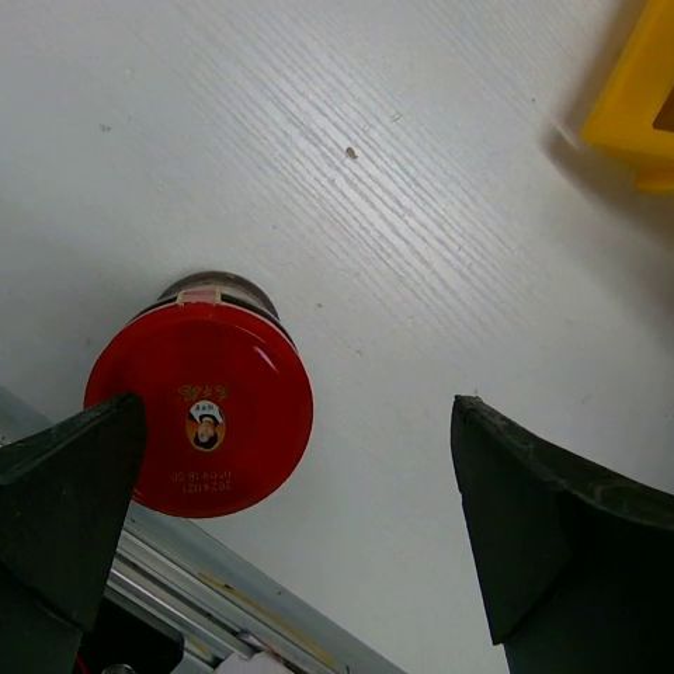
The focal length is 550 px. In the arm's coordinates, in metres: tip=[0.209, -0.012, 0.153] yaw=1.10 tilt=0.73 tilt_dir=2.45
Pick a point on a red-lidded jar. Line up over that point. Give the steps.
Red-lidded jar: at (208, 357)
Going straight down, the gripper lands at: (289, 393)
Error right in the picture ≈ -0.023 m
Error up in the picture ≈ 0.012 m
Picture right, in the arm's axes = (cos(yaw), sin(yaw)) = (cos(1.10), sin(1.10)) = (0.454, 0.891)
Picture up, in the arm's axes = (-sin(yaw), cos(yaw)) = (-0.891, 0.454)
Move = error right × picture right + error up × picture up = -0.023 × (0.454, 0.891) + 0.012 × (-0.891, 0.454) = (-0.021, -0.015) m
Goal = tip + move = (0.209, -0.012) + (-0.021, -0.015) = (0.188, -0.027) m
Distance to move = √((-0.021)² + (-0.015)²) = 0.026 m
Lined up already (within 0.02 m)? 0.026 ≥ 0.02, so no
